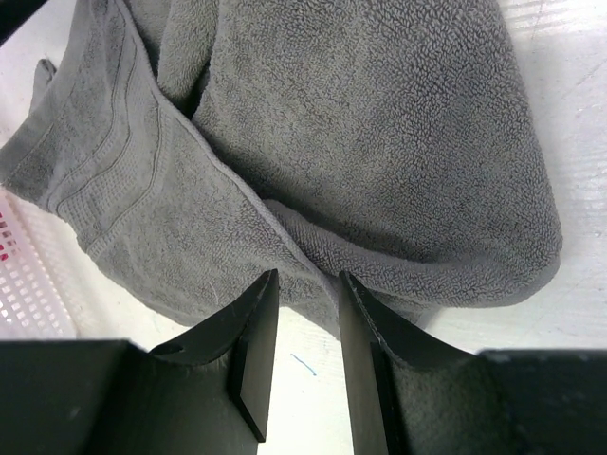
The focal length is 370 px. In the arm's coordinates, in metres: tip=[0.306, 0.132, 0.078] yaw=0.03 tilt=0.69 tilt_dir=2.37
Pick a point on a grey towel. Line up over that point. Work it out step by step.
Grey towel: pixel (357, 139)
Where the gripper would land: (333, 256)
Gap right in the picture ≈ 0.007 m
Gap up in the picture ≈ 0.051 m
Picture right, in the arm's axes = (cos(yaw), sin(yaw)) = (cos(0.03), sin(0.03)) = (1.000, 0.030)
Picture up, in the arm's axes = (-sin(yaw), cos(yaw)) = (-0.030, 1.000)
Move = gap right × picture right + gap up × picture up = 0.007 × (1.000, 0.030) + 0.051 × (-0.030, 1.000) = (0.005, 0.051) m
Target = tip + move = (0.306, 0.132) + (0.005, 0.051) = (0.311, 0.183) m
Distance to move = √(0.005² + 0.051²) = 0.051 m
Lined up already (within 0.02 m)? 0.051 ≥ 0.02, so no
